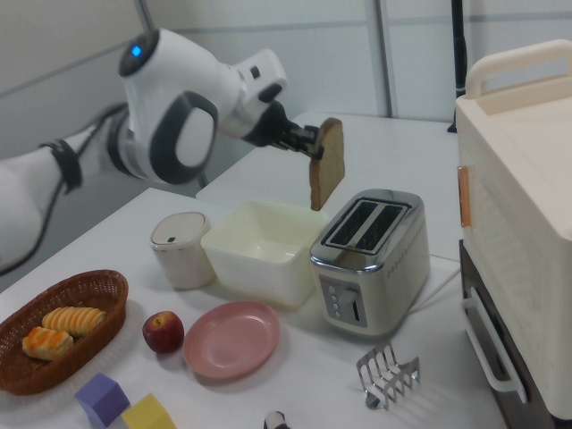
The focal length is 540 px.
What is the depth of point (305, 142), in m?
0.80
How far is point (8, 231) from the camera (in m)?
0.51
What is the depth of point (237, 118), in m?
0.71
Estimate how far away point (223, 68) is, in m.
0.69
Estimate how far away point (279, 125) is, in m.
0.77
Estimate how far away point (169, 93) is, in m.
0.63
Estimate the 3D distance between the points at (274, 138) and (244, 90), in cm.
9.6
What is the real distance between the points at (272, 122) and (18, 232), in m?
0.37
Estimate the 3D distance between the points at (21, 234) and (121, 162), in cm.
18.8
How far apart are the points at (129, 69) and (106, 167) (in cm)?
14.5
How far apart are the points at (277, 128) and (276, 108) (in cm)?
2.8
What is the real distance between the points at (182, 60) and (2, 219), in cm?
26.7
